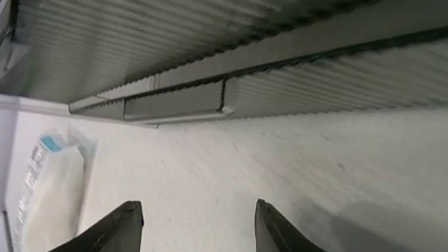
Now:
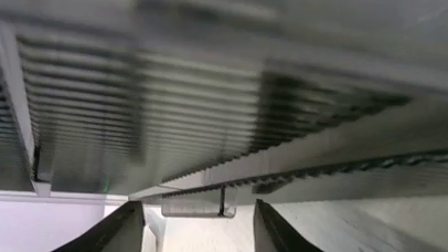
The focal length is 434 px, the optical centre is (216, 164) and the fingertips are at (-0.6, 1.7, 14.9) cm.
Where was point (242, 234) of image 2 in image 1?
[194, 152]
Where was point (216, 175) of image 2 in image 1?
[219, 65]
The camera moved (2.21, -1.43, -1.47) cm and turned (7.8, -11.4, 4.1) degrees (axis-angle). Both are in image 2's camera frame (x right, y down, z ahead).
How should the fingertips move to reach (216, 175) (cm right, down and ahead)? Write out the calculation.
Match in image 1: (219, 65)
Lens distortion: small
Corrected for the turn = (219, 65) rotated by (-7.8, 11.4, -4.1) degrees = (301, 121)
Shift in x = 301 - 216 = 85 px
Pixels from centre = 301 - 216 = 85 px
Depth = (focal length * move right - pixels from centre * move ahead) / shift = (434 * 2.21 - 85 * (-1.47)) / 85 = (959.14 - (-124.95)) / 85 = 1084.09 / 85 = 12.8 cm
Right of the camera = (x - centre x) * depth / focal length = (216 - 216) * 12.8 / 434 = 0.0 cm
Down from the camera = (y - centre y) * depth / focal length = (175 - 164) * 12.8 / 434 = 0.3 cm
Offset = (right, down, depth) - fingertips = (0.0, 0.3, 12.8) - (-0.6, 1.7, 14.9) = (0.6, -1.4, -2.1) cm
Between the fingers? no
